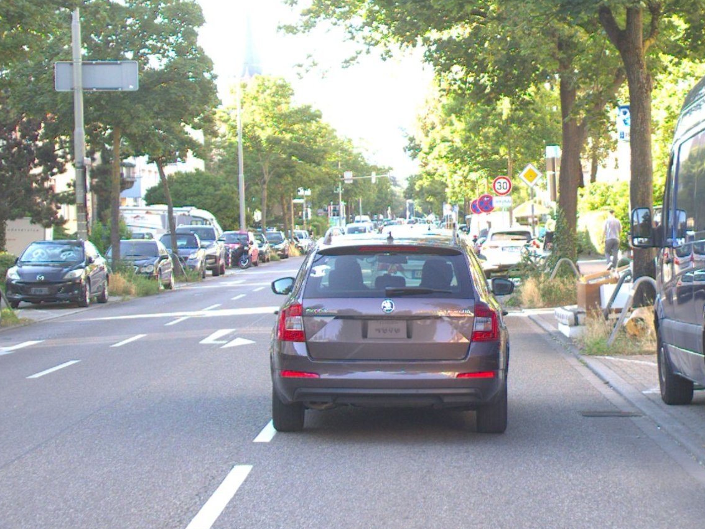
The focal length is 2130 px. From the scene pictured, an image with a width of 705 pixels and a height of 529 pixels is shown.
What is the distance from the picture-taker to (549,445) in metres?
15.1

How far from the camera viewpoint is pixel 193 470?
44.3 feet

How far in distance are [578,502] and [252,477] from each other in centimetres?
226

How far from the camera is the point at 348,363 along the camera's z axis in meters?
14.5

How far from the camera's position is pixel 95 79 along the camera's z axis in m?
50.2

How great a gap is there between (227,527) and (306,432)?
14.2ft

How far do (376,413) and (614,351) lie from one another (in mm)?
10475

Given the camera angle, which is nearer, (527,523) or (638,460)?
(527,523)

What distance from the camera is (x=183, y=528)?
35.5ft

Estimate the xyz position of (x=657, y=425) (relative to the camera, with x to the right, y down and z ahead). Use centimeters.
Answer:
(239, 125, 1665)

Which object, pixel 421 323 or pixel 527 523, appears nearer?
pixel 527 523

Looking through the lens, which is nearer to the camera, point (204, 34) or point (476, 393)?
point (476, 393)

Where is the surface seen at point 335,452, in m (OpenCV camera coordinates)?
(-0.11, 1.27, 14.46)

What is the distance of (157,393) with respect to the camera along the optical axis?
1953cm

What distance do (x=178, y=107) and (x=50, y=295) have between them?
380 inches

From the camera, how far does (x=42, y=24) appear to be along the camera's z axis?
122 ft

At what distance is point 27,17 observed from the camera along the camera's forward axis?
3781 centimetres

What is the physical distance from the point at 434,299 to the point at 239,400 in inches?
184

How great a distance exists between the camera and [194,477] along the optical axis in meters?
13.1

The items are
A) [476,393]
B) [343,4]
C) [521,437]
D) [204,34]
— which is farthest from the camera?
[204,34]

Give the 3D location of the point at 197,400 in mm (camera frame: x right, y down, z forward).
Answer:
(-1359, 1184, 18776)

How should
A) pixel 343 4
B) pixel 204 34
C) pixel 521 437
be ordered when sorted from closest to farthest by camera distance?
pixel 521 437
pixel 343 4
pixel 204 34

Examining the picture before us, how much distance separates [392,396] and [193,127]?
53216 mm
